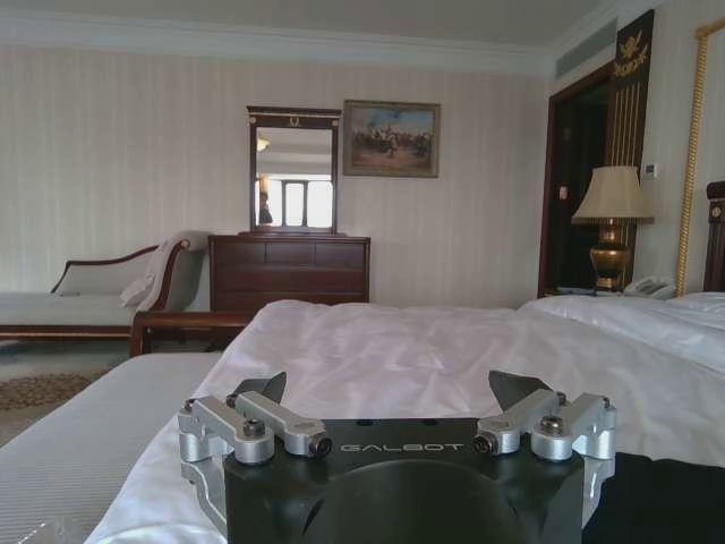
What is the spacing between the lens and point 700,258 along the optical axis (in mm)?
2275

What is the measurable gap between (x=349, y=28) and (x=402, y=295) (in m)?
2.156

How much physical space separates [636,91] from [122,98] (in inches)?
142.52

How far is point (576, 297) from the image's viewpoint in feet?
5.651

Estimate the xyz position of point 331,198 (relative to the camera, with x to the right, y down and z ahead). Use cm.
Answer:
(-27.2, -64.1, 364.0)

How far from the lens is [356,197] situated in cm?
371.1

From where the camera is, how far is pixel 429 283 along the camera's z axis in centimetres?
385.2

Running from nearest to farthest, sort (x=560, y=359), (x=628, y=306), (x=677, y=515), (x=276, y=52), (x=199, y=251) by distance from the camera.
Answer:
(x=677, y=515) → (x=560, y=359) → (x=628, y=306) → (x=199, y=251) → (x=276, y=52)

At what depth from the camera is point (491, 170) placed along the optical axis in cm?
381.7

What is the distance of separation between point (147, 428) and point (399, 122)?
10.504ft

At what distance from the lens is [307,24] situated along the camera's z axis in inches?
132.35

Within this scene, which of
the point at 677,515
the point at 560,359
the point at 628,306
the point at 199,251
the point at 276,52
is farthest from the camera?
the point at 276,52

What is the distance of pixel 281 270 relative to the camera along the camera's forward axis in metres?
3.227

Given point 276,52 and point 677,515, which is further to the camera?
point 276,52

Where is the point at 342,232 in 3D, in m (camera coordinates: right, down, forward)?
(-0.184, -0.373, 3.726)

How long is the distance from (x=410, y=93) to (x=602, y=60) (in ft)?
4.606

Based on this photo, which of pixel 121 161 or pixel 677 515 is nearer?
pixel 677 515

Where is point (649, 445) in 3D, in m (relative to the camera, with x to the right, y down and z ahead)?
(0.417, 0.247, 0.651)

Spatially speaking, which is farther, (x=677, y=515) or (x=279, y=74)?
(x=279, y=74)

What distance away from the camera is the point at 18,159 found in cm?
339.4

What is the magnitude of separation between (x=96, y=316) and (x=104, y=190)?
117.4 centimetres

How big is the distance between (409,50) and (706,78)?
6.960 ft

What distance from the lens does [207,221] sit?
359.7 cm
